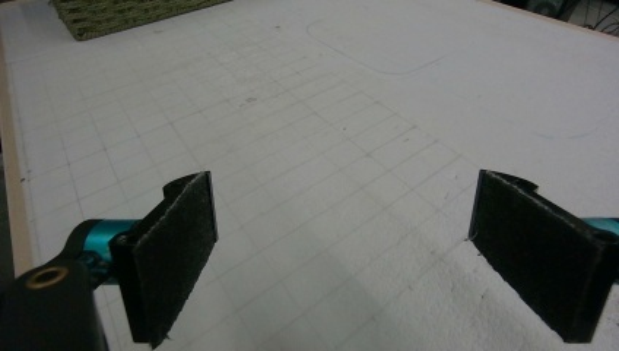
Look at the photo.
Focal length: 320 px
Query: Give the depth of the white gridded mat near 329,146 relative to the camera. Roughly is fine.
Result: 22cm
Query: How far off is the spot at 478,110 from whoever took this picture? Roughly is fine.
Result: 24cm
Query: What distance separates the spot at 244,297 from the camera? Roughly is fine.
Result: 15cm
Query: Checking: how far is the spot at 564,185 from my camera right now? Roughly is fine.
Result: 19cm
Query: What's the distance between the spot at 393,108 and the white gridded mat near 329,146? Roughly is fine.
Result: 7cm
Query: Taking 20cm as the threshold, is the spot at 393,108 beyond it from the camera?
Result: Yes
